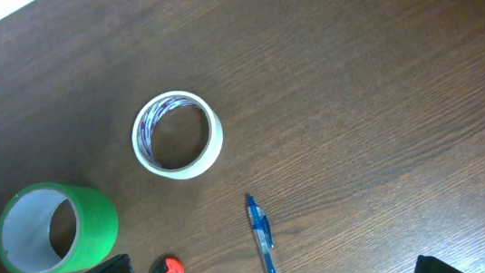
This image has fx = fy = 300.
Q: Determine whether the white tape roll at x=175, y=99 is narrower than 20 centimeters. Write 1 for yes and 0 for no.
A: 1
